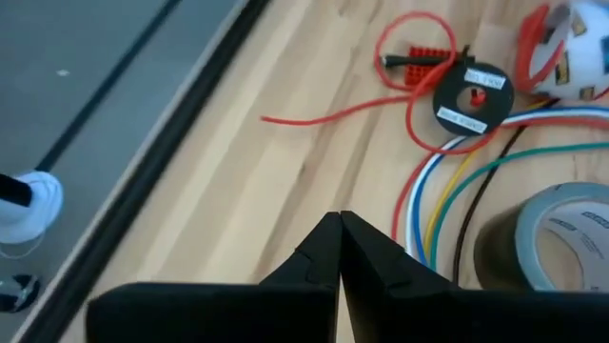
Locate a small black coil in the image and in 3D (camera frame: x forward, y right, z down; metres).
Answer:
[472, 97], at (0.284, 0.153, -0.071)

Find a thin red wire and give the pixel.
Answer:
(404, 71)

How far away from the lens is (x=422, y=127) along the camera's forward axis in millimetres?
332

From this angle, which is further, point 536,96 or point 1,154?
point 1,154

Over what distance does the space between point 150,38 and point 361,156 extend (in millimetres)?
1652

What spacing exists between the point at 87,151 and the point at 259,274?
1.39 metres

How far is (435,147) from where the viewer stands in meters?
0.31

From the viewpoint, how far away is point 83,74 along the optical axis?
1.51 metres

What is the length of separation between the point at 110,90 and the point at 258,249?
153.0 cm

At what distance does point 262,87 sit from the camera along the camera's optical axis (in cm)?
37.4

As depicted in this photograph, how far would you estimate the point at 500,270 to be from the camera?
0.771ft

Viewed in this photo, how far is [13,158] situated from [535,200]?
1845 mm

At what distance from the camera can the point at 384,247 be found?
75mm

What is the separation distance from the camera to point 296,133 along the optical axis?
34.5 centimetres

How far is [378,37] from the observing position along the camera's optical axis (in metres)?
0.39

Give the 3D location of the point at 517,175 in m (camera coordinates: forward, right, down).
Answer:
(0.301, 0.207, 0.001)

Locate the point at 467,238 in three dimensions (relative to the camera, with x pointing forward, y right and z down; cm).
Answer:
(28.3, 14.8, 5.9)

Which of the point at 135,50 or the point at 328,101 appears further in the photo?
the point at 135,50

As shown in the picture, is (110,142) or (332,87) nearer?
(332,87)
